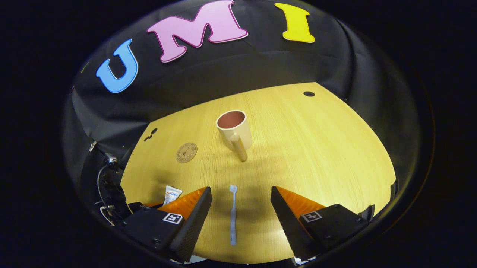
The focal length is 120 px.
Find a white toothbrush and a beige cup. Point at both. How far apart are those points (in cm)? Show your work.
White toothbrush: at (232, 188), depth ≈ 25.6 cm
Beige cup: at (232, 122), depth ≈ 32.4 cm
Gap across the image ≈ 18.2 cm
Depth gap = 32.4 - 25.6 = 6.8 cm
Total distance = sqrt(gap across the image^2 + depth gap^2) = sqrt(18.2^2 + 6.8^2) = 19.4 cm
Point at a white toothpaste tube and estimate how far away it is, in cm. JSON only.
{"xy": [173, 192], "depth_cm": 27.6}
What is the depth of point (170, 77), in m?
0.404
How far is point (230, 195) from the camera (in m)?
0.245
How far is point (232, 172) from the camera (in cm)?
28.7
